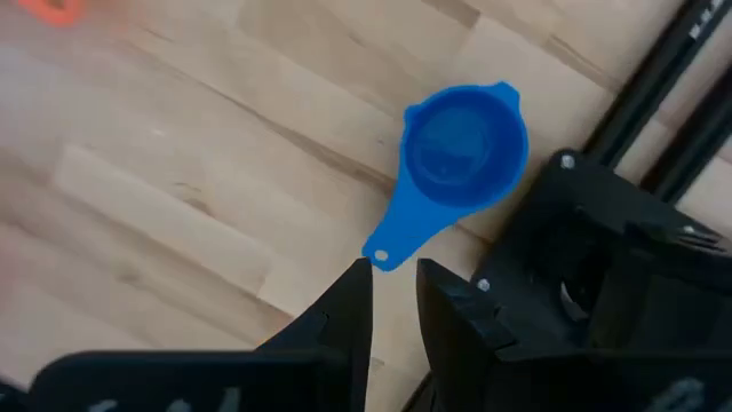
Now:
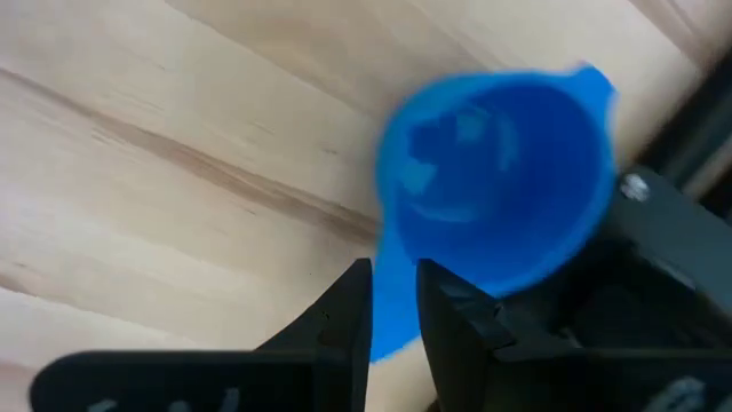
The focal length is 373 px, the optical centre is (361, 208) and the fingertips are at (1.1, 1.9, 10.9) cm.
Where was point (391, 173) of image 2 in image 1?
[407, 152]
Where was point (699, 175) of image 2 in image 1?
[620, 157]
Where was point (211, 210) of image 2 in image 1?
[314, 175]
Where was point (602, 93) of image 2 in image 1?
[513, 97]
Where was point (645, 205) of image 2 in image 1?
[573, 170]
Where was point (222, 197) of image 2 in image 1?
[321, 168]
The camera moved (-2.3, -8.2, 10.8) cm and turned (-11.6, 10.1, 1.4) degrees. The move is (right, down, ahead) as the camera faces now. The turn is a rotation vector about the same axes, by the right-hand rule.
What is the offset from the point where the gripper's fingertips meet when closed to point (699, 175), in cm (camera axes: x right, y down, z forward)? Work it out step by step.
Same point in image 1: (620, 157)
Lens distortion: small
Without the rotation = (620, 157) rotated by (11.6, -10.1, -1.4) degrees = (540, 81)
Parallax in x = 540 - 699 = -159 px
Pixels from centre = 540 - 361 = 179 px
Depth = (focal length * move right - pixels from centre * move ahead) / parallax = (373 * (-2.3) - 179 * 10.8) / (-159) = (-857.9 - 1933.2) / (-159) = -2791.1 / (-159) = 17.6 cm
Right of the camera ≈ 16.1 cm
Down from the camera ≈ -1.6 cm
From the fingertips = (right, down, depth) - fingertips = (16.1, -1.6, 17.6) - (1.1, 1.9, 10.9) = (15.0, -3.5, 6.7) cm
Between the fingers? no
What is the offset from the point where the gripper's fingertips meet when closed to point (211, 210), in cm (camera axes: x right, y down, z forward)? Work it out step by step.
Same point in image 1: (314, 175)
Lens distortion: small
Without the rotation = (314, 175) rotated by (11.6, -10.1, -1.4) degrees = (240, 95)
Parallax in y = 95 - 210 = -115 px
Pixels from centre = 95 - 208 = -113 px
Depth = (focal length * move down - pixels from centre * move ahead) / parallax = (373 * (-8.2) - (-113) * 10.8) / (-115) = (-3058.6 - (-1220.4)) / (-115) = -1838.2 / (-115) = 16.0 cm
Right of the camera = (x - centre x) * depth / focal length = (211 - 361) * 16.0 / 373 = -6.4 cm
Down from the camera = (y - centre y) * depth / focal length = (210 - 208) * 16.0 / 373 = 0.1 cm
From the fingertips = (right, down, depth) - fingertips = (-6.4, 0.1, 16.0) - (1.1, 1.9, 10.9) = (-7.5, -1.8, 5.1) cm
Between the fingers? no
